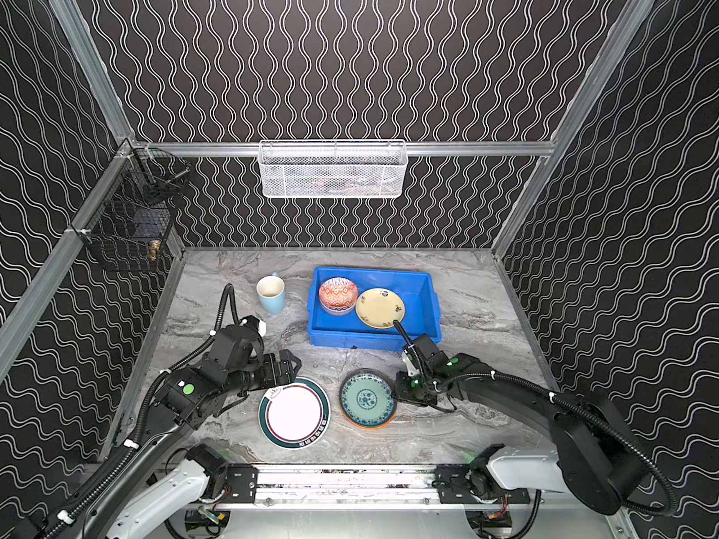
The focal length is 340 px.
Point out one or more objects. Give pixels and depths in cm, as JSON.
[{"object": "lavender ceramic bowl", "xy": [332, 311], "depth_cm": 97.8}, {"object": "orange patterned ceramic bowl", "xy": [336, 293], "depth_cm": 104.6}, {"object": "black wire basket", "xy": [129, 231], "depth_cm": 95.6}, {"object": "metal base rail", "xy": [265, 486], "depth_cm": 76.8}, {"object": "white wire mesh basket", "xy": [342, 162], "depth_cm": 60.4}]
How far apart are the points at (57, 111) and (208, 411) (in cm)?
69.9
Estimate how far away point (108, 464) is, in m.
0.43
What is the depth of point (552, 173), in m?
0.99
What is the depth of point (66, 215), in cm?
72.0
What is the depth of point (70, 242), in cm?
69.5
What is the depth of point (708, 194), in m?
0.56
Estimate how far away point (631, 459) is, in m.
0.44
